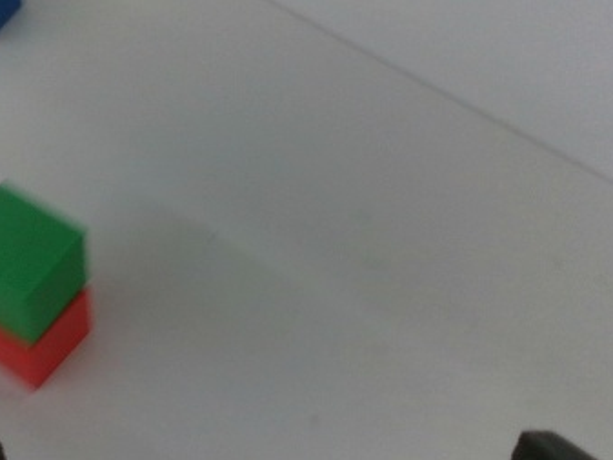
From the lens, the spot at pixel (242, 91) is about 0.617 metres away.
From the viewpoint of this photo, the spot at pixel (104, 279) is 0.508 metres away.
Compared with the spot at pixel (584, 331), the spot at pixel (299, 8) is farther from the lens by 0.111 metres.
